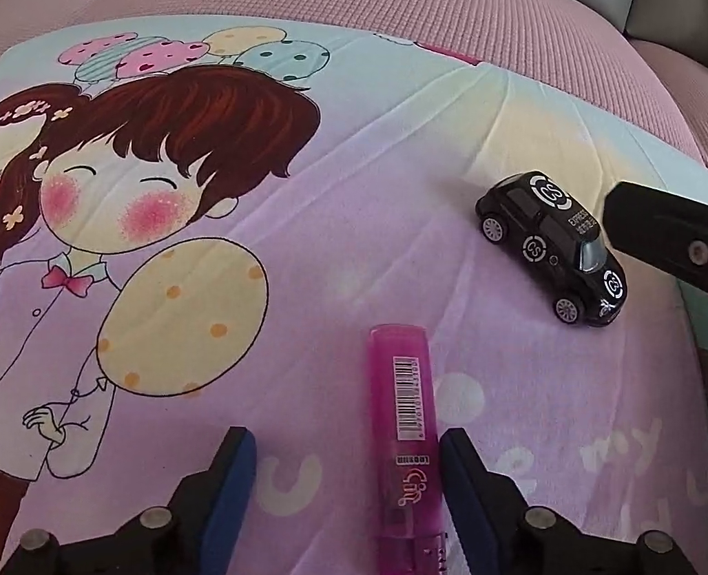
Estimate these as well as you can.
1. Need depth of the point at (x=94, y=53) from the camera.
Around 24.1 cm.
2. Which of the point at (x=652, y=169) and the point at (x=612, y=409) is at the front, depth-wise?
It looks like the point at (x=612, y=409) is nearer.
3. Looking at this photo, what's the depth of the point at (x=200, y=180)?
Close to 16.9 cm.
4. Quick sanity check: the point at (x=527, y=473) more than 8 cm out from the camera? True or false?
True.
5. Which is further into the scene, the point at (x=653, y=478) or the point at (x=89, y=246)?
That would be the point at (x=89, y=246).
6. Taking depth into account, what's the distance between the point at (x=612, y=409) and the point at (x=652, y=169)?
About 18.3 cm.
